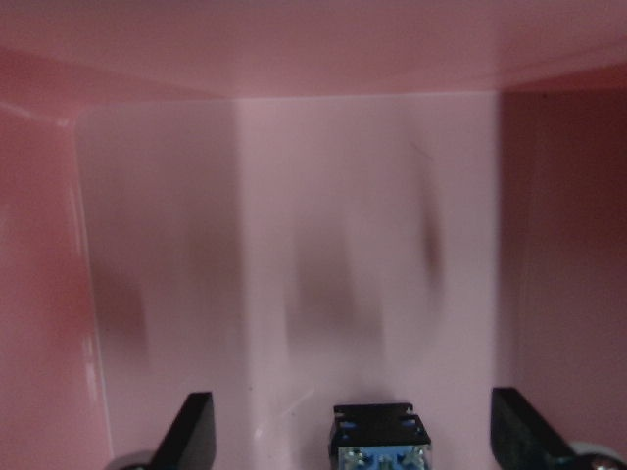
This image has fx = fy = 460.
If I'm looking through this camera, how far away is pixel <140, 228>? Answer: 169 millimetres.
From where this photo was taken, how far away is pixel <17, 359>? Answer: 135 millimetres.
Pixel <447, 189> is how far from pixel <140, 228>? Answer: 115 millimetres.
Compute the norm of the vector from pixel <322, 386> to pixel <17, 359>. Answer: 105 millimetres.
